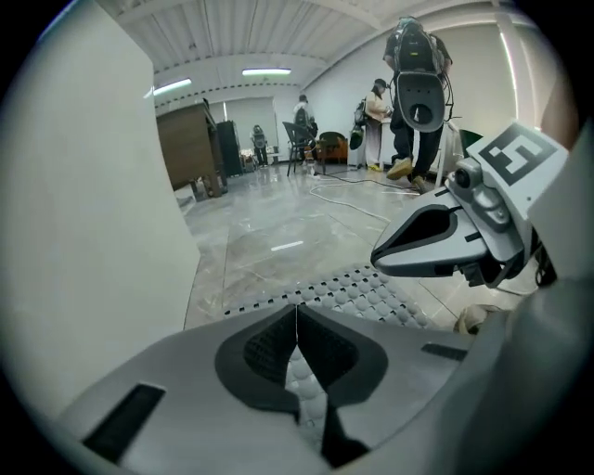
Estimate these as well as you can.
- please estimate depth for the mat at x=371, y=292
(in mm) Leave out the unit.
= 248
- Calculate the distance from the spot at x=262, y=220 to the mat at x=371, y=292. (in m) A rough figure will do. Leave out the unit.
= 0.47
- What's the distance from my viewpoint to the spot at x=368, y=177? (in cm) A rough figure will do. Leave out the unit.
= 134
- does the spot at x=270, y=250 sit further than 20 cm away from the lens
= Yes
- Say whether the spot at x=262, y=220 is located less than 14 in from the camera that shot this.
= No
